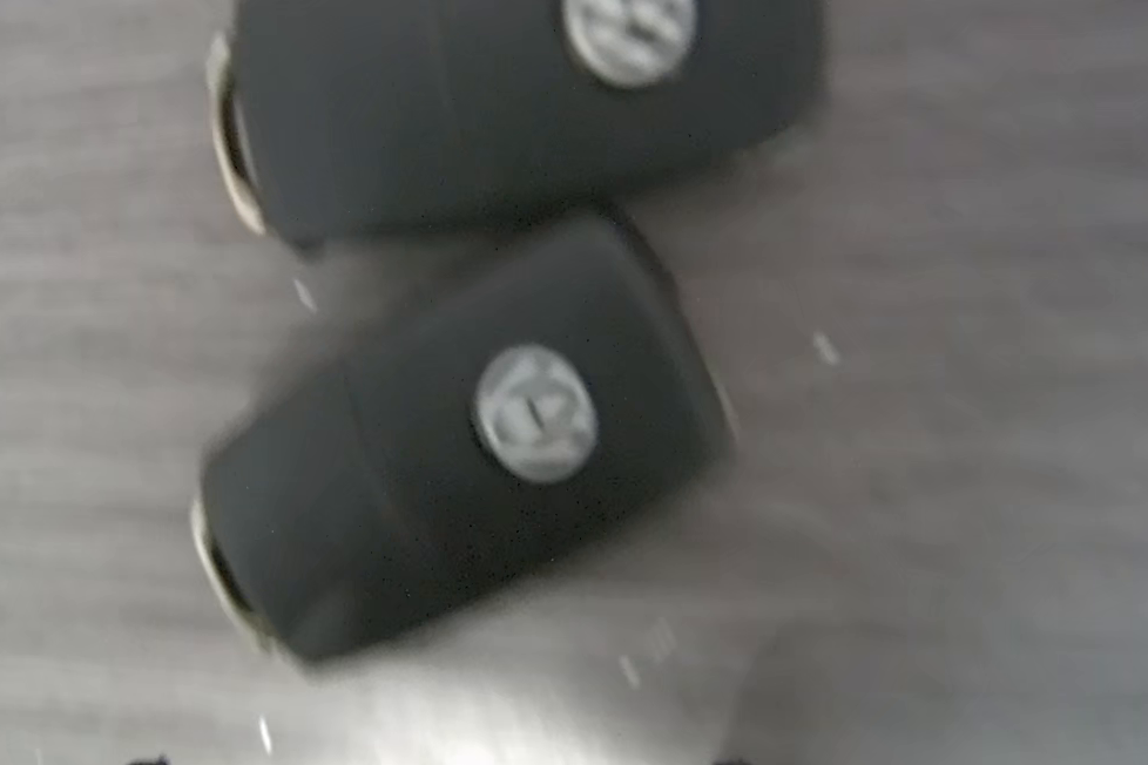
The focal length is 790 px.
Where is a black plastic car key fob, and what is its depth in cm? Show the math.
Pixel: (521, 411)
Edge pixels: (381, 332), (523, 572)
Size in pixels = √((523 - 381)² + (572 - 332)²) = 279 px
Actual size ≈ 2.9 cm
Distance = focal length · actual size / size in pixels = 790 · 2.9 / 279 = 8.2 cm
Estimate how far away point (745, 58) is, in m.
0.075
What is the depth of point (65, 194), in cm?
11.6
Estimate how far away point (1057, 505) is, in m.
0.087
